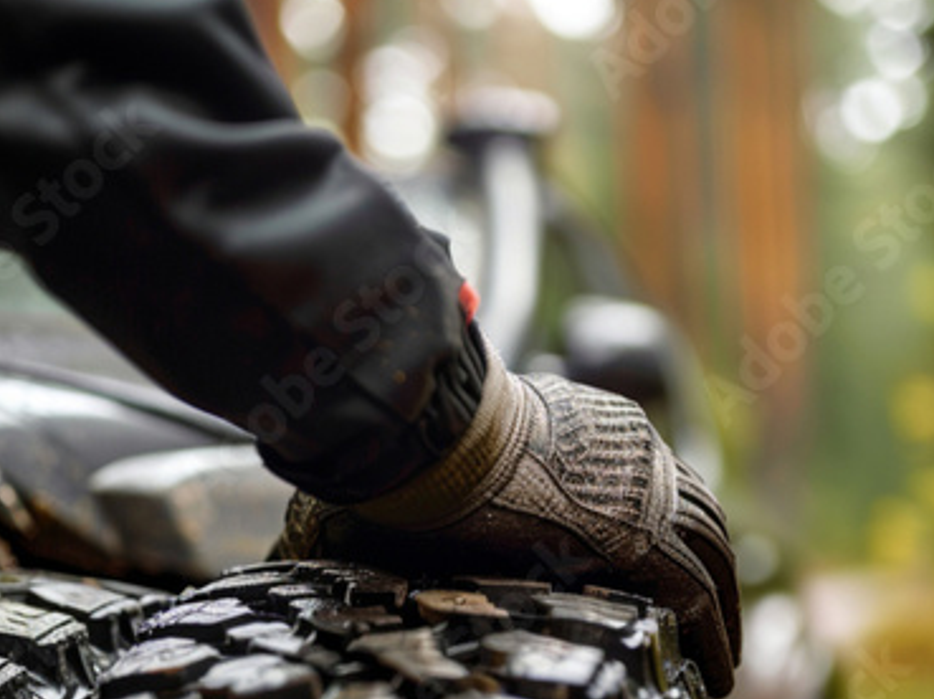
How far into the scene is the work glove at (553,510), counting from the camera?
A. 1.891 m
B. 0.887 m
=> B
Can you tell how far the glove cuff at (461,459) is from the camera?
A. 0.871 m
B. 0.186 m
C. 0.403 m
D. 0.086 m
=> A
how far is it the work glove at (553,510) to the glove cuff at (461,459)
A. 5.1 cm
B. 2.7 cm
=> A
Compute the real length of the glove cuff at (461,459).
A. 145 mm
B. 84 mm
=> B
